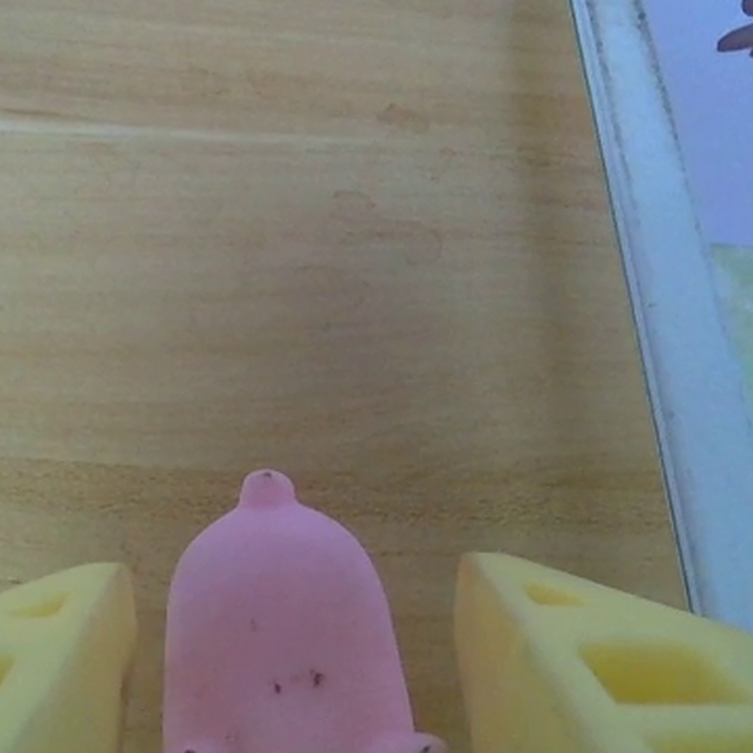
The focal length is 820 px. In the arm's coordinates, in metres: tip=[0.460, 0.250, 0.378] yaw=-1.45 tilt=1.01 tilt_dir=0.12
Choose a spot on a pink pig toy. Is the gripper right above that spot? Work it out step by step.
Pink pig toy: pixel (280, 651)
Going straight down, the gripper lands at: (296, 597)
Offset right in the picture ≈ -0.002 m
Offset up in the picture ≈ -0.006 m
Picture right, in the arm's axes = (cos(yaw), sin(yaw)) = (cos(-1.45), sin(-1.45)) = (0.121, -0.993)
Picture up, in the arm's axes = (-sin(yaw), cos(yaw)) = (0.993, 0.121)
Move = offset right × picture right + offset up × picture up = -0.002 × (0.121, -0.993) + (-0.006) × (0.993, 0.121) = (-0.006, 0.001) m
Target = tip + move = (0.460, 0.250) + (-0.006, 0.001) = (0.454, 0.251) m
Length of the move = √((-0.006)² + 0.001²) = 0.006 m
Lined up (within 0.02 m)? 0.006 < 0.02, so yes
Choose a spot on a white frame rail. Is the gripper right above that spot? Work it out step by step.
White frame rail: pixel (651, 234)
Going straight down, the gripper lands at: (296, 597)
Offset right in the picture ≈ 0.056 m
Offset up in the picture ≈ 0.053 m
Picture right, in the arm's axes = (cos(yaw), sin(yaw)) = (cos(-1.45), sin(-1.45)) = (0.121, -0.993)
Picture up, in the arm's axes = (-sin(yaw), cos(yaw)) = (0.993, 0.121)
Move = offset right × picture right + offset up × picture up = 0.056 × (0.121, -0.993) + 0.053 × (0.993, 0.121) = (0.059, -0.049) m
Target = tip + move = (0.460, 0.250) + (0.059, -0.049) = (0.519, 0.201) m
Length of the move = √(0.059² + (-0.049)²) = 0.077 m
Lined up (within 0.02 m)? 0.077 ≥ 0.02, so no
